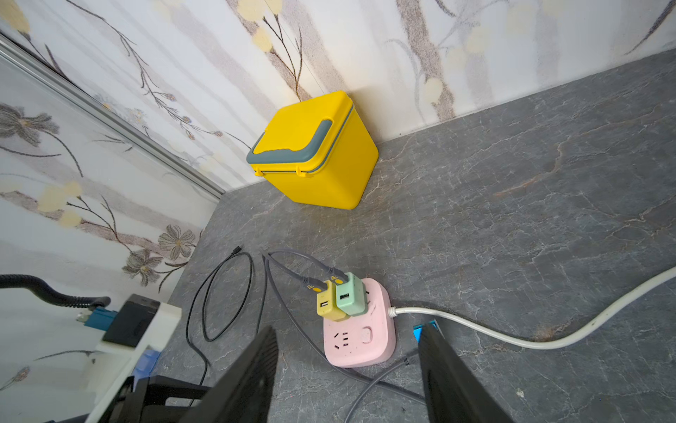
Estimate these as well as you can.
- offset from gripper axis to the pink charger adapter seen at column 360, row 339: Right 2 centimetres, down 19 centimetres.
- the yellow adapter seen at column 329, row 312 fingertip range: 22 centimetres.
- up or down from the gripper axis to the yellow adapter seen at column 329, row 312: Down.
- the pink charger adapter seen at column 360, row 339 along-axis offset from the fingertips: 14 centimetres.
